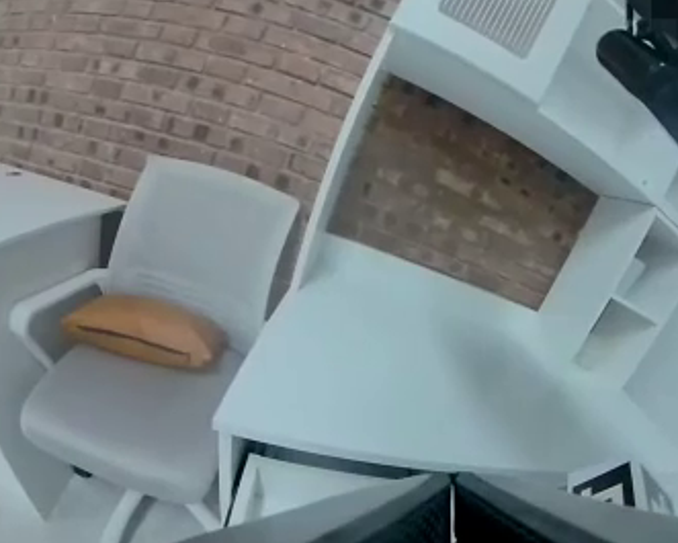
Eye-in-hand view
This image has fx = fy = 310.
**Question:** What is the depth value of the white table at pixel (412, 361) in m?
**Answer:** 0.50 m.

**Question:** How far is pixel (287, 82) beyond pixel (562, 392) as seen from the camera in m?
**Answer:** 0.27 m.

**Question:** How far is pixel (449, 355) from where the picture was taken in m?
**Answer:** 0.56 m.

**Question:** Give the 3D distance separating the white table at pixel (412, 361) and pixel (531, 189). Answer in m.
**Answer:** 0.67 m.

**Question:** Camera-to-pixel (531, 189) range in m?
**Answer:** 0.80 m.

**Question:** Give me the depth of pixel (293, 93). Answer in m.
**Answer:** 0.81 m.

